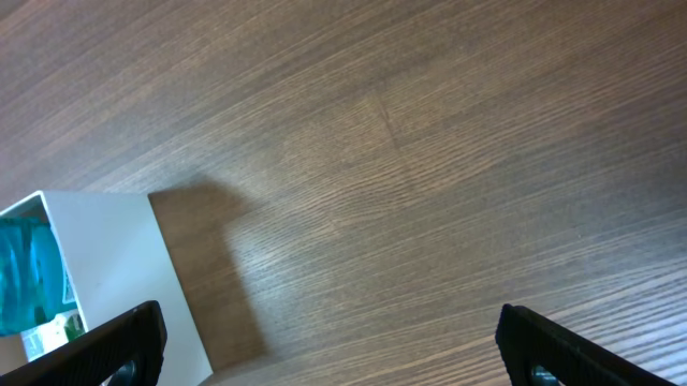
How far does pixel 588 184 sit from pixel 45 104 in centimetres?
53.4

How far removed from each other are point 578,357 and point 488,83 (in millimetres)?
255

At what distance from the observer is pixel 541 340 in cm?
7.8

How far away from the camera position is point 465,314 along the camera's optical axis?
0.908ft

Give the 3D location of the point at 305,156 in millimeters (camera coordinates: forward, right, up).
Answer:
(311, -31, 32)

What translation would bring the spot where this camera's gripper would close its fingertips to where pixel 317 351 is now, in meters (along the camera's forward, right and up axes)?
(0.207, -0.020, -0.104)

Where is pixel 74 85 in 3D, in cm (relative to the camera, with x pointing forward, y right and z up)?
(37.2, -28.7, 11.5)

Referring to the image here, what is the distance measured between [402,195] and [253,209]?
5.30 inches

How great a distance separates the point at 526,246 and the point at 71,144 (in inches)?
17.90

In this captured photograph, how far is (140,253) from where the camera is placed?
0.303 metres

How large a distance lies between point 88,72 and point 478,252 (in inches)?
16.85

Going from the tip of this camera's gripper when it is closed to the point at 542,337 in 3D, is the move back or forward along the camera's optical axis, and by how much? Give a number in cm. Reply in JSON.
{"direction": "back", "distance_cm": 1.7}

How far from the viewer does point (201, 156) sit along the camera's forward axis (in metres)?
0.334

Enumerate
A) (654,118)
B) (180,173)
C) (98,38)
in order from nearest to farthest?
(654,118) < (180,173) < (98,38)

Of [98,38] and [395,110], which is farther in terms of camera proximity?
[98,38]

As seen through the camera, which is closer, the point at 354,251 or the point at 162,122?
the point at 354,251

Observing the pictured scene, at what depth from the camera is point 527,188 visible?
0.886 feet

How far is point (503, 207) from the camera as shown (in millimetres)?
274

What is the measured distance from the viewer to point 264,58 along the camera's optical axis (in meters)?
0.324

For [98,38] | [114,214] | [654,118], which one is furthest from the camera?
[98,38]

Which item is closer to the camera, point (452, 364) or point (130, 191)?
point (452, 364)

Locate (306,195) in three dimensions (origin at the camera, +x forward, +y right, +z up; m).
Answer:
(0.310, -0.030, -0.004)

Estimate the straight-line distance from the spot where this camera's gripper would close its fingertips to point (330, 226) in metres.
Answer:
0.209

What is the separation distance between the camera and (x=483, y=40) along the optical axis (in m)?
0.282

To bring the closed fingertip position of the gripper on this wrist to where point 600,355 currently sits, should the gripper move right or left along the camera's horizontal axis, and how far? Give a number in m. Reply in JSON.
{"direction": "right", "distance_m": 0.050}

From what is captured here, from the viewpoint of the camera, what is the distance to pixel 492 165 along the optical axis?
0.907 feet

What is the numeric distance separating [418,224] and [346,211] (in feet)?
0.202
